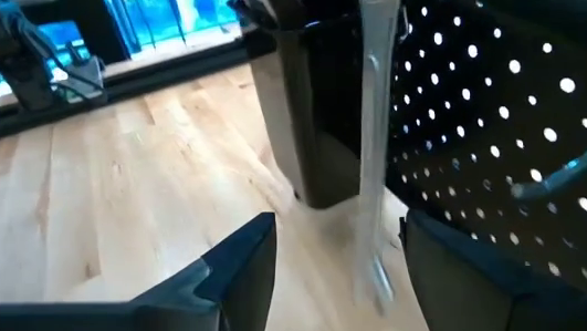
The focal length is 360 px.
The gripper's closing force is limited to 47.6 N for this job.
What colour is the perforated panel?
Black
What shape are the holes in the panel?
Round
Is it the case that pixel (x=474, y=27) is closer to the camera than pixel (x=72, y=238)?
Yep.
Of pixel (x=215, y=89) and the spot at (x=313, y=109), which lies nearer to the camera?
spot at (x=313, y=109)
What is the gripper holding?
The gripper does not appear to be holding anything, though a metal tool hangs just beyond its open jaws.
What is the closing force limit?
47.6 N
